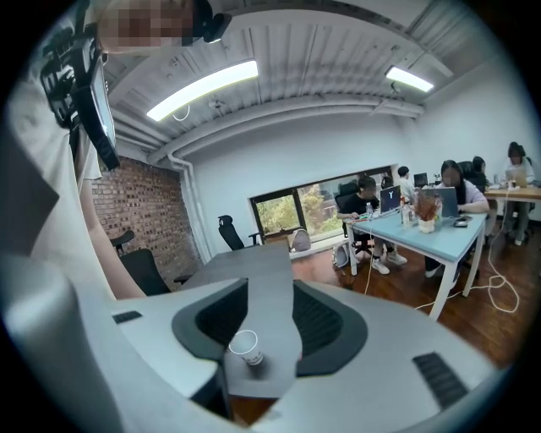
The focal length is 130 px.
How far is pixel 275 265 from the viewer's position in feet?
2.56

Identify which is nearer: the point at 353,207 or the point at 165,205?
the point at 353,207

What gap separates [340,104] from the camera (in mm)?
1414

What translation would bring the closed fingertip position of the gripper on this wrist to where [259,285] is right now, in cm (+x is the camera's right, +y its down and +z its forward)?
(-5.2, 31.3, 49.5)

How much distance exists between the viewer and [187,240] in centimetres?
215.7

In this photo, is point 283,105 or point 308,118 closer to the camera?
point 283,105

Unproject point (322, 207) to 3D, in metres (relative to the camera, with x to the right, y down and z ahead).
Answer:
(0.995, -0.121, 2.392)

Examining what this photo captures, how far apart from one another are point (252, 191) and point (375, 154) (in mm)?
2707

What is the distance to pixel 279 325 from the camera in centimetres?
34.0

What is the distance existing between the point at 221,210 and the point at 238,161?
0.95 m

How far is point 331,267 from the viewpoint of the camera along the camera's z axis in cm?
163.1

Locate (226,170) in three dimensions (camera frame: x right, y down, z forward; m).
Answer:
(-0.840, -0.806, 2.235)

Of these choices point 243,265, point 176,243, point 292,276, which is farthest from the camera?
point 176,243

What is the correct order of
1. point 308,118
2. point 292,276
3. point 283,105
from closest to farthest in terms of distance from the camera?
point 292,276
point 283,105
point 308,118

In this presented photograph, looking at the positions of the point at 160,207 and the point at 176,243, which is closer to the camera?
the point at 160,207

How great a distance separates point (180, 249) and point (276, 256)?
192.9 centimetres

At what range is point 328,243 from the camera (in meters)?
2.26

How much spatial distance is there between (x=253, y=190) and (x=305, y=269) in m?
1.58

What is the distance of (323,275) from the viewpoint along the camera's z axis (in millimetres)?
1534

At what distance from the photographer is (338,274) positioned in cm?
144.1

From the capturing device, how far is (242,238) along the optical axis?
2.36 meters

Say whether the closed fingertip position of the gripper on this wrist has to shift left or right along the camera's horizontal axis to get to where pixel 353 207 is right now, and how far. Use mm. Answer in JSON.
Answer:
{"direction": "right", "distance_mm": 1041}

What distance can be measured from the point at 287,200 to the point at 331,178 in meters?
0.94

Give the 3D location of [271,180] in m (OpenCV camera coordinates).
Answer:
(0.006, -0.597, 2.249)

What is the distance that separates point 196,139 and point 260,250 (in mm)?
1772

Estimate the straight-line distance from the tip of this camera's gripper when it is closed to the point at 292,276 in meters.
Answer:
0.58

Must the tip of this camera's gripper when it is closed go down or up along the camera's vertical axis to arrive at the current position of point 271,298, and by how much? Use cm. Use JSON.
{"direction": "down", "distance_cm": 30.5}
